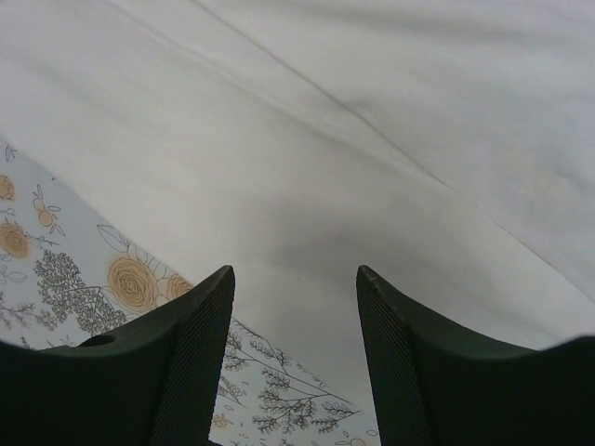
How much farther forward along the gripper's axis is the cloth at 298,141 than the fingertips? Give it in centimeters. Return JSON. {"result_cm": 6.3}
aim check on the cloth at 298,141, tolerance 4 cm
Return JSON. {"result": true}
